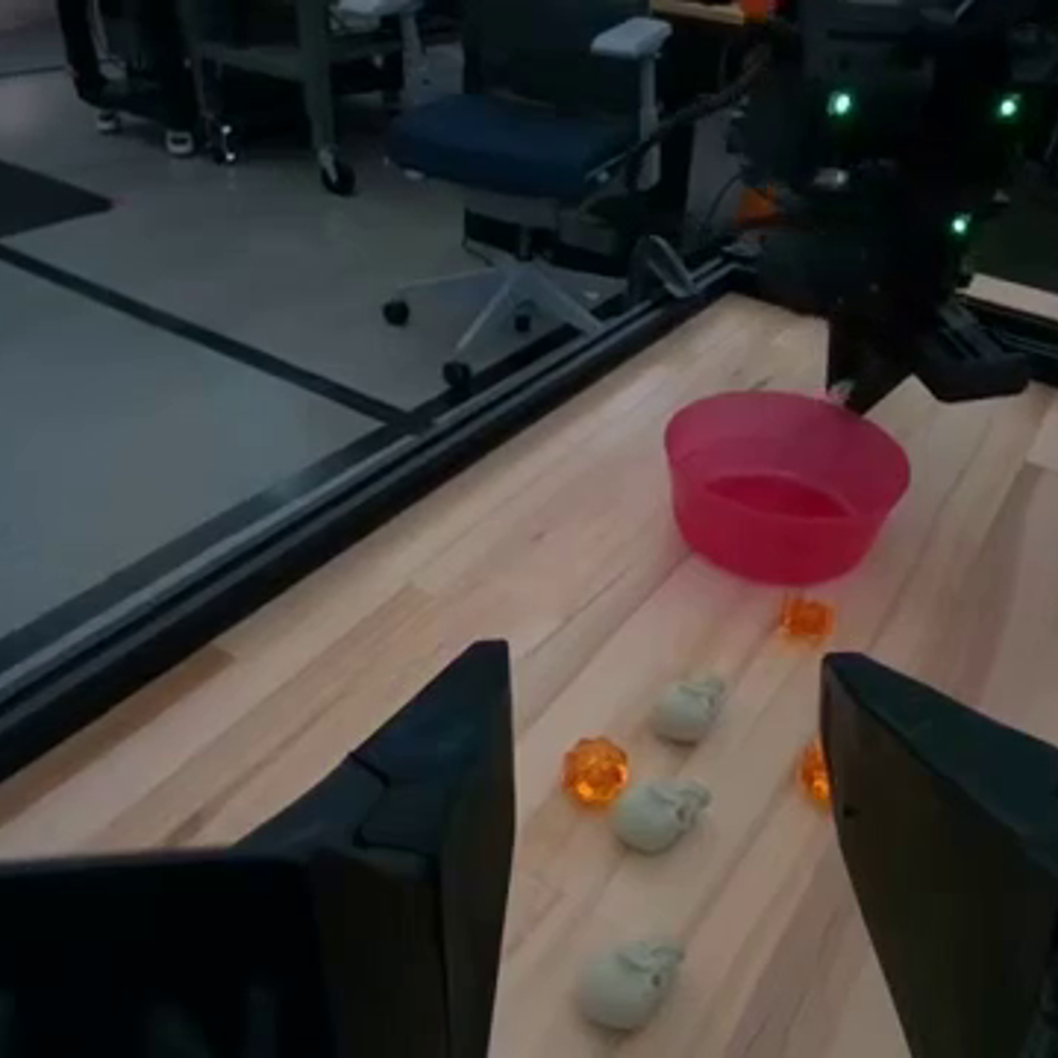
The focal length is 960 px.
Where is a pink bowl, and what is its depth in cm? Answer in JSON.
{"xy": [792, 471], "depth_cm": 50.6}
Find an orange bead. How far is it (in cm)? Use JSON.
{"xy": [598, 768], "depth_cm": 33.6}
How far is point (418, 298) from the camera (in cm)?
269.2
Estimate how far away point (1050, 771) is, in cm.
7.9
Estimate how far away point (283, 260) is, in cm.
284.6
